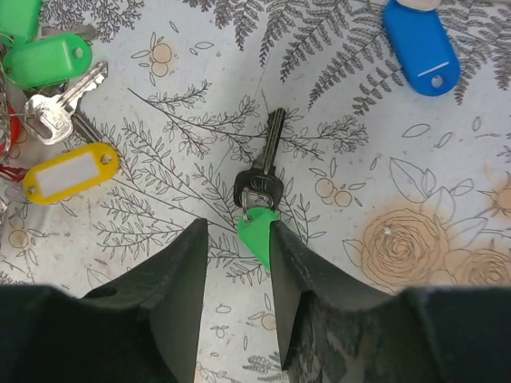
Q1. If someone named the wrong side of the key at x=259, y=180 for the yellow tag at x=82, y=168 from the camera's view, which side would a correction say: left or right?
A1. left

Q2. A vertical partition drawn in the image halfway between the key at x=259, y=180 and the blue tag at x=416, y=33 splits the picture in two. Which part holds the key at x=259, y=180: right or left?
A2. left

Q3. Scanning this photo from bottom to top, which of the key at x=259, y=180 or the blue tag at x=416, y=33 do you reach last?
A3. the blue tag

Q4. To slip past the yellow tag at x=82, y=168 without contact, should the gripper travel along the left or right part of the frame?
A4. right

